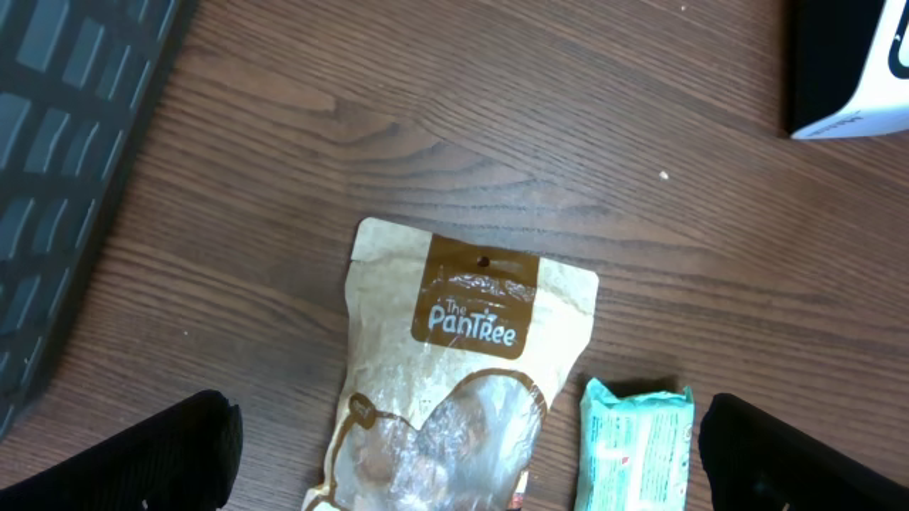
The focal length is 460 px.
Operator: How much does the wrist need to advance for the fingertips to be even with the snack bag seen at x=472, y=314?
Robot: Estimated 15.6 cm.
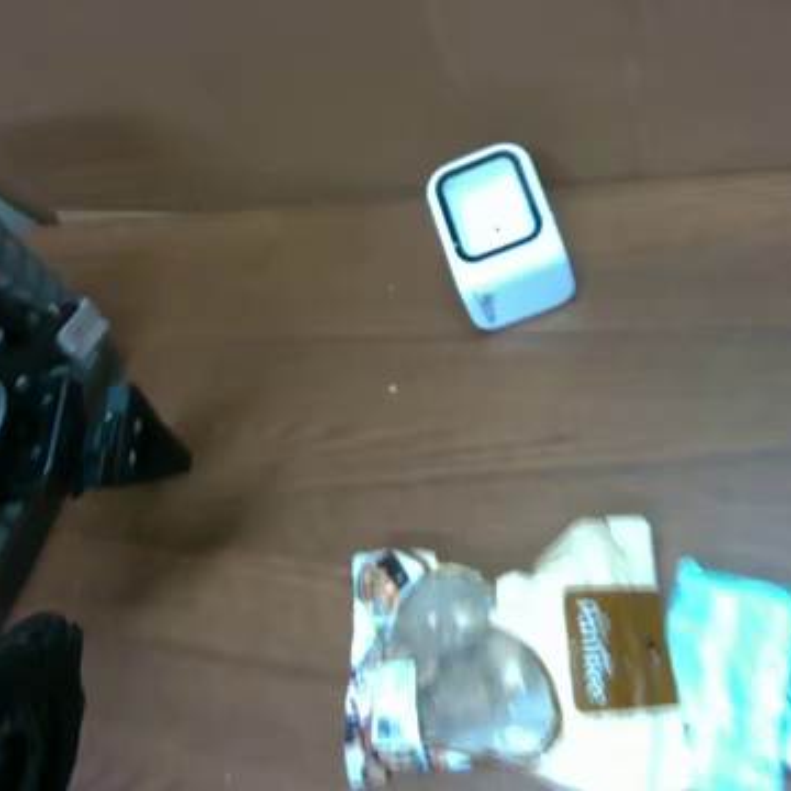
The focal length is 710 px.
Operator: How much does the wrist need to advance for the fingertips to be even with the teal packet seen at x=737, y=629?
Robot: Estimated 24.7 cm.
